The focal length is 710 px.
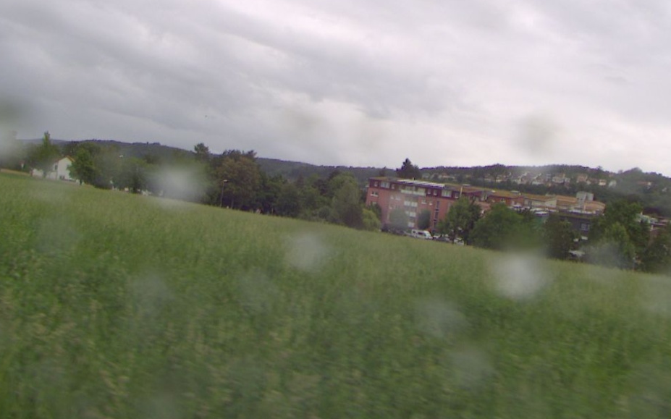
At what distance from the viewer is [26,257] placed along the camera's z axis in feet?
23.8

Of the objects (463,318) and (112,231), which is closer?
(463,318)

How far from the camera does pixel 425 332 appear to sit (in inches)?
263

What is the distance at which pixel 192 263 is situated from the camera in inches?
369

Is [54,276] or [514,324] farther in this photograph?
[514,324]

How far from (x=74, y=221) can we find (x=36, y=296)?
7.15 metres

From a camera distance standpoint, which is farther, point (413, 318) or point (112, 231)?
point (112, 231)

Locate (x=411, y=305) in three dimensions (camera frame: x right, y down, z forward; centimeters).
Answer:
(84, 102, 791)

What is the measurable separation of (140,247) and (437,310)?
16.1 ft

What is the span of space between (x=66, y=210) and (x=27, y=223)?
2990 millimetres

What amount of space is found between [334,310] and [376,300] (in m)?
1.02

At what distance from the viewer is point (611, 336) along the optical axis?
8.14 metres

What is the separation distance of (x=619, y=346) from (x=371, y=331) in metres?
2.37

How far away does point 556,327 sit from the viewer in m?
7.83

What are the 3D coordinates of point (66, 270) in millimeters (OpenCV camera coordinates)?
(-2983, 651, 7956)

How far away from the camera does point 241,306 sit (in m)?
6.94

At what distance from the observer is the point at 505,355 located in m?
6.52

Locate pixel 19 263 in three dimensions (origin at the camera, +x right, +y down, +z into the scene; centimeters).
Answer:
(-318, 52, 723)

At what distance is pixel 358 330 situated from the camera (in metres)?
6.37

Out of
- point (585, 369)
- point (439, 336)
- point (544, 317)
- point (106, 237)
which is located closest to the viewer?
point (585, 369)

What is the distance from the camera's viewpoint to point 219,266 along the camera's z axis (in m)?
9.47

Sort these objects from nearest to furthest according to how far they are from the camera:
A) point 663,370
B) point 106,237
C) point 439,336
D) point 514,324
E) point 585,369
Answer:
point 585,369, point 663,370, point 439,336, point 514,324, point 106,237

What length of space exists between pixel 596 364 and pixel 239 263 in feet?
15.6
